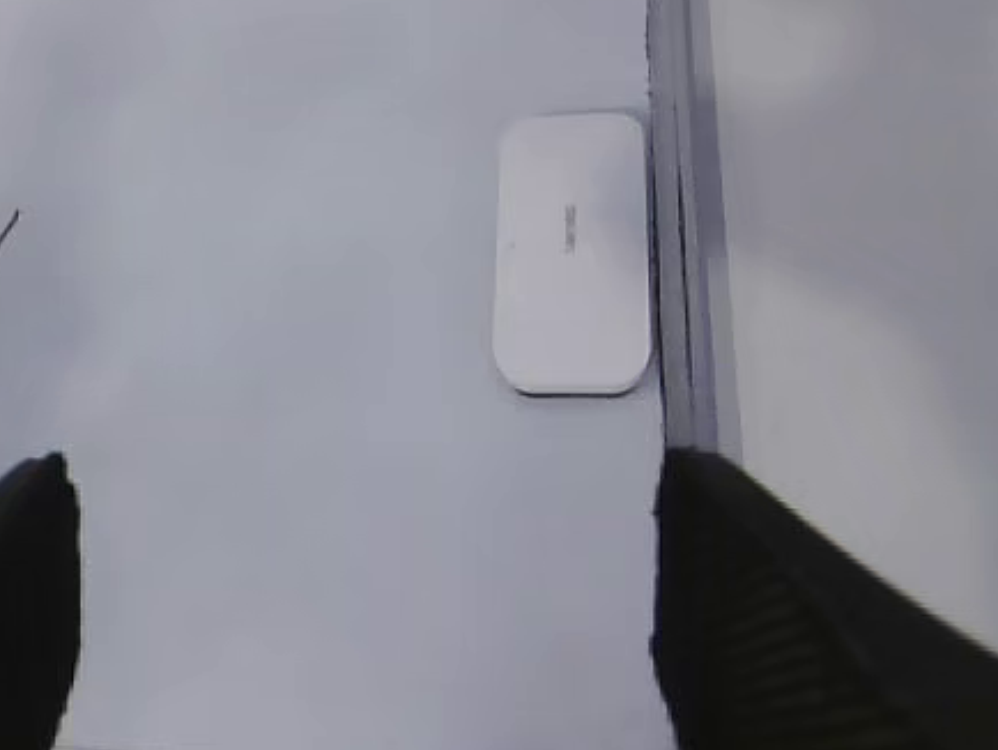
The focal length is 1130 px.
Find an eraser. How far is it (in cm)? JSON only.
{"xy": [573, 256], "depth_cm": 46.4}
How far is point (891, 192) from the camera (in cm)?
47.0
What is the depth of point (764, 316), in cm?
45.3
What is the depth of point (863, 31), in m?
0.512
